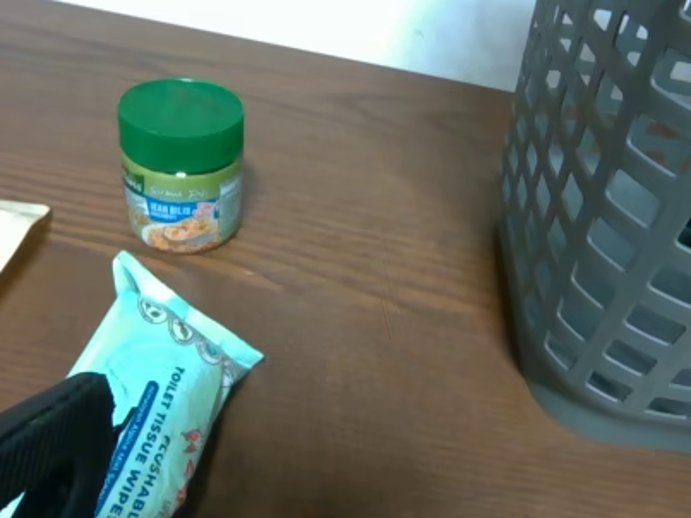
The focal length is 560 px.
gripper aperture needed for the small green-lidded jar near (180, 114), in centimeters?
6.0 cm
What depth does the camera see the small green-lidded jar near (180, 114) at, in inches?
11.7 in
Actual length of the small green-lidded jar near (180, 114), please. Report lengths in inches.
3.9 in
